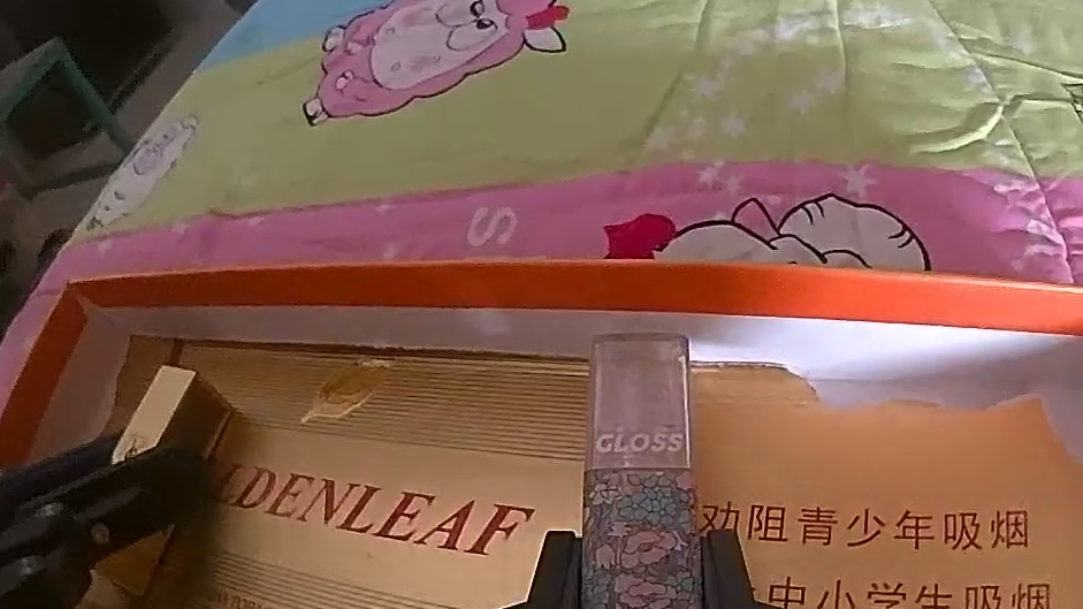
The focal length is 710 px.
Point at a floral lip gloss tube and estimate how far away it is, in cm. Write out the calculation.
Pixel: (639, 502)
Edges: (582, 553), (700, 553)
Apparent size = 700 - 582 = 118 px
True size ~ 2.0 cm
Distance from the camera = focal length * true size / apparent size = 710 * 2.0 / 118 = 12.0 cm
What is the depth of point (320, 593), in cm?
13.7
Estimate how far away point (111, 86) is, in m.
1.813
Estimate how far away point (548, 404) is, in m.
0.155
